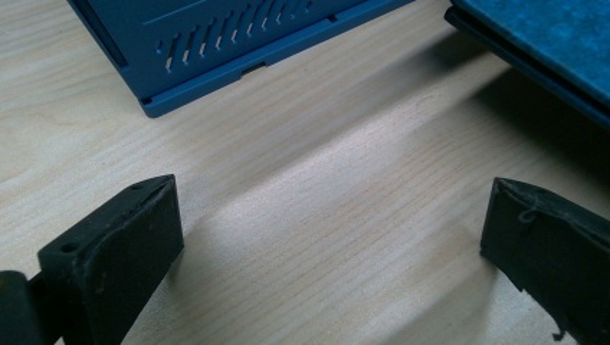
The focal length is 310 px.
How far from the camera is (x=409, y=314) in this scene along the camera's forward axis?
3.37 inches

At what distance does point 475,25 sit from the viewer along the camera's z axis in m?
0.094

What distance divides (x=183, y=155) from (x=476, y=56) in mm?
125

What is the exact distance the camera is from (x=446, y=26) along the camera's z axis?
139 mm

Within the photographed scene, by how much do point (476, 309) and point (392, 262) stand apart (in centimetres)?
2.6

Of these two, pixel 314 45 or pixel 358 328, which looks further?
pixel 314 45

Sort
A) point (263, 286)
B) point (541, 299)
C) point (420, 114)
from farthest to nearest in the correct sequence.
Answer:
1. point (420, 114)
2. point (263, 286)
3. point (541, 299)

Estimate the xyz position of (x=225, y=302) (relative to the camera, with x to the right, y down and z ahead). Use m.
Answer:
(-0.022, 0.037, 0.087)

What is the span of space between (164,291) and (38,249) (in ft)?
0.139

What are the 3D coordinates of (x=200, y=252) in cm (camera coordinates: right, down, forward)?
(-3.1, 2.4, 9.3)

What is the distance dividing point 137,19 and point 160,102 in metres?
0.030

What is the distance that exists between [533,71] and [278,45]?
88 mm

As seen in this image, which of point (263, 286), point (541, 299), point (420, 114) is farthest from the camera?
point (420, 114)

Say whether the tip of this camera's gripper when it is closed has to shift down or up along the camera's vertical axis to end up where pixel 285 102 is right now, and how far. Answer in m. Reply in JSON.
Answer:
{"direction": "up", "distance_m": 0.033}

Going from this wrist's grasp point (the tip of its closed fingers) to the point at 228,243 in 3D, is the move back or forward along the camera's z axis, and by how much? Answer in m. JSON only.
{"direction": "back", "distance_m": 0.018}

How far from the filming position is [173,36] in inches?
4.04

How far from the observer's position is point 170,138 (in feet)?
0.367

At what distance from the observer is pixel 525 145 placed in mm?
111

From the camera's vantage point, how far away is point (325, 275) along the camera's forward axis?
9.1 cm

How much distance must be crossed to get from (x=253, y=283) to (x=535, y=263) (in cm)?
7.0

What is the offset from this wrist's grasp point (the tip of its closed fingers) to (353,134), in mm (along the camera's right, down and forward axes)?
(7, -20, 0)

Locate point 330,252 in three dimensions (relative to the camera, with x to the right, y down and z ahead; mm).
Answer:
(8, 24, 94)

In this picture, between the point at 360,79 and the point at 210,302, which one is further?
the point at 360,79

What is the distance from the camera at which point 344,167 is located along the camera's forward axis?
0.350ft

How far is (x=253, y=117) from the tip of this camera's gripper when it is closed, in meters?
0.040

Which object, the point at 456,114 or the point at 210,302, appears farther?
the point at 456,114

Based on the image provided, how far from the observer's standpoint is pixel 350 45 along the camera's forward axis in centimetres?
13.3
